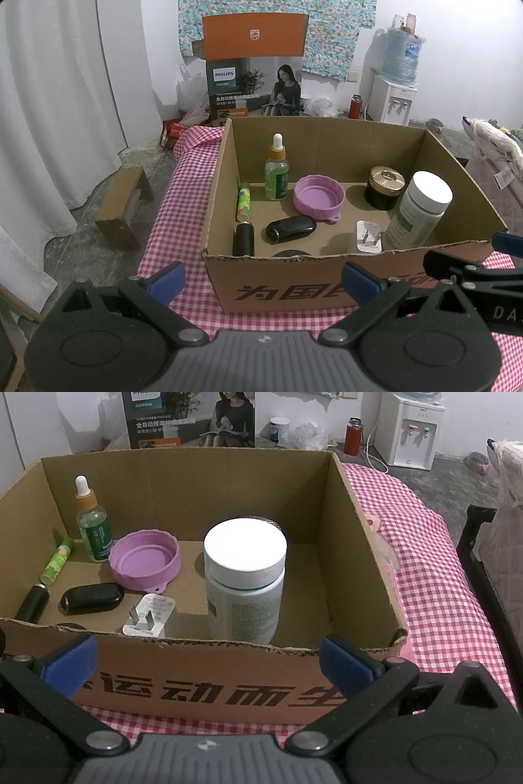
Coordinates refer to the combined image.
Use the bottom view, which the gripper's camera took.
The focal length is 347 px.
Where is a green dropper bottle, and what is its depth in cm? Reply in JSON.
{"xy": [93, 525], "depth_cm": 35.2}
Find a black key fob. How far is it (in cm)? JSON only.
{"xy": [91, 598], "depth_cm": 32.4}
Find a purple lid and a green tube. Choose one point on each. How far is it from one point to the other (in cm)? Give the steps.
Purple lid: at (145, 560), depth ≈ 36.8 cm
Green tube: at (56, 563), depth ≈ 36.7 cm
Offset in the image plane ≈ 10.5 cm
Depth offset = 36.8 - 36.7 = 0.1 cm
Distance = √(offset in the image plane² + depth offset²) = √(10.5² + 0.1²) = 10.5 cm
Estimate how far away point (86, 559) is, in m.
0.39
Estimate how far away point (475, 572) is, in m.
0.61
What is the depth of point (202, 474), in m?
0.34
